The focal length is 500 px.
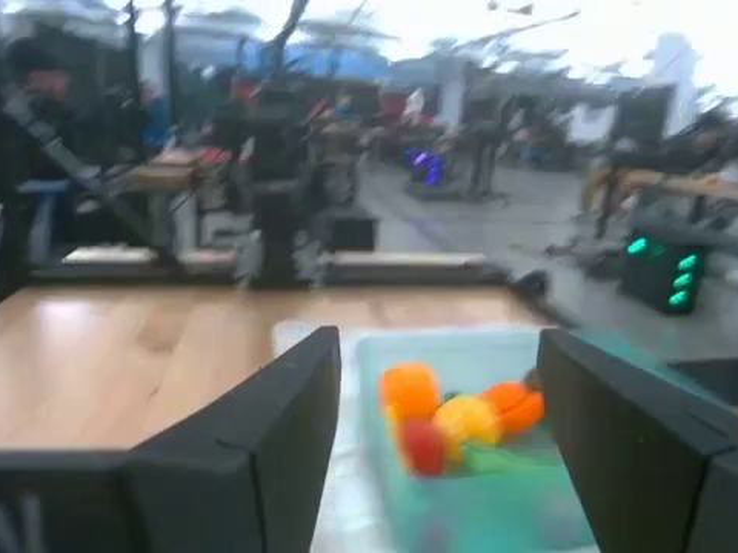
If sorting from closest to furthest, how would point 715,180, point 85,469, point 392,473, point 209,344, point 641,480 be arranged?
point 85,469 → point 641,480 → point 392,473 → point 209,344 → point 715,180

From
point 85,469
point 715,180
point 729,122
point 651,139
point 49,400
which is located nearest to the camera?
point 85,469

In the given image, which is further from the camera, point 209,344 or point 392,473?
point 209,344

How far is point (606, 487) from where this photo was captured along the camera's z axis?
7.7 centimetres

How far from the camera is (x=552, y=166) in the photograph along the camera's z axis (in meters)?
4.627

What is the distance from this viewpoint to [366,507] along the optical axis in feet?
1.128

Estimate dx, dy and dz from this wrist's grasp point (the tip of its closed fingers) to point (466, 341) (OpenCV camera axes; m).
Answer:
(0.075, 0.042, 0.343)

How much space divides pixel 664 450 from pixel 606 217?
450.8 centimetres

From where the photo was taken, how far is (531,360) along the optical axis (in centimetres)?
46.8

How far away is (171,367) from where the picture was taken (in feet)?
1.646

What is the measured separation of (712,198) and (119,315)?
3.970 m

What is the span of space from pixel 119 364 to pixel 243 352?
12.1 cm

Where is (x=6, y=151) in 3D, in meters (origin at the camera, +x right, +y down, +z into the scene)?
(-0.458, -0.158, 0.635)

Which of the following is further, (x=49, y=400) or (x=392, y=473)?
(x=49, y=400)

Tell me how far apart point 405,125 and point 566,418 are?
192.80 inches

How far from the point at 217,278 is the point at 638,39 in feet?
14.713

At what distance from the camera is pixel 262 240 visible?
0.728 metres

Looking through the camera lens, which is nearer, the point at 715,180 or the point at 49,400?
the point at 49,400

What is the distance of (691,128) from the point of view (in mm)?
3604

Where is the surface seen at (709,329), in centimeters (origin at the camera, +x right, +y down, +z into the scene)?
(207.5, 32.3, 295.3)

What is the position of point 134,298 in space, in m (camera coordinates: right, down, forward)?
(-0.307, 0.029, 0.660)

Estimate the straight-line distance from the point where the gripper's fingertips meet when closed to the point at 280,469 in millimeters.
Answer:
47

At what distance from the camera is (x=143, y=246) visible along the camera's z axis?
2.313ft

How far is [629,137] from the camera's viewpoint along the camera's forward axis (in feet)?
12.532

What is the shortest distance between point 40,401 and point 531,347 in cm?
43.8

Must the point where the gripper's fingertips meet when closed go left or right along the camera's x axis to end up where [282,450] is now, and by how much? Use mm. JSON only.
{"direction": "left", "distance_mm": 26}

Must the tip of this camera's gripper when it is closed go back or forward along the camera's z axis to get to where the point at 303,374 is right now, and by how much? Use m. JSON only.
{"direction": "back", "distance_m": 0.026}
